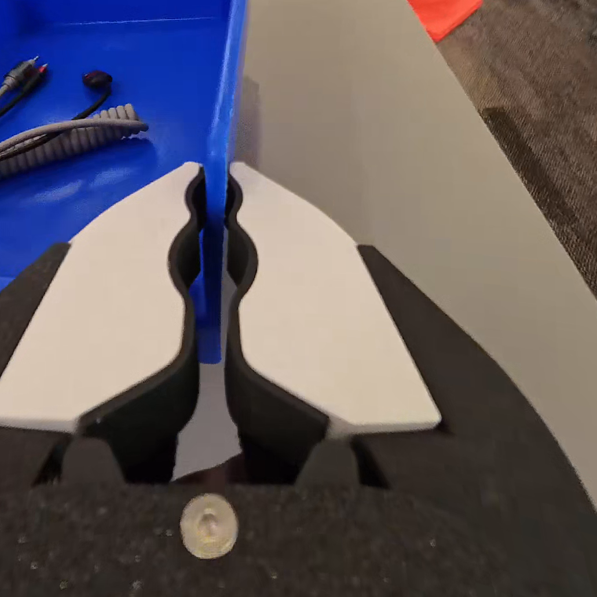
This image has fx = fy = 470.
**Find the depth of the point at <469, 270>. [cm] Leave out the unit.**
27.1

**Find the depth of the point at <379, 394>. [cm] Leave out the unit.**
7.4

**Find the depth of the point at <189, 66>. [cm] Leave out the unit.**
26.9

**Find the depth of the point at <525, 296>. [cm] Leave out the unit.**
26.5

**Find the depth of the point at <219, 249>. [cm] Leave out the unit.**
12.4

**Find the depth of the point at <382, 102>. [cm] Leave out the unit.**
33.4

